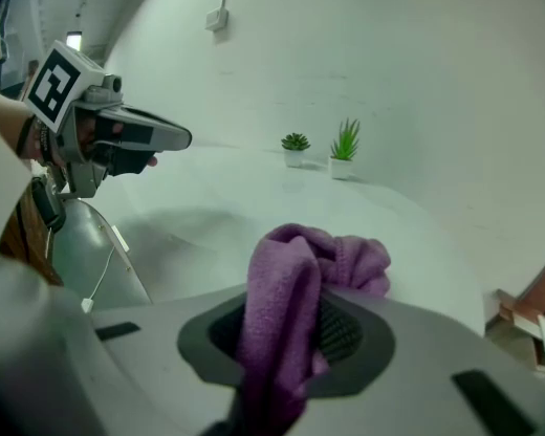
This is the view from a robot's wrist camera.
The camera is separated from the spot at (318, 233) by 4.3 in.
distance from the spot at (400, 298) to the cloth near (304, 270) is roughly 4.3 in
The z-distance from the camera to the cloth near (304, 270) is 3.3 in.
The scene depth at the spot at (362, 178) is 13.5 in.
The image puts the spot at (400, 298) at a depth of 4.3 in.
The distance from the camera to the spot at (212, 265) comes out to 6.0 in.
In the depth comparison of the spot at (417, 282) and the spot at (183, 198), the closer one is the spot at (417, 282).
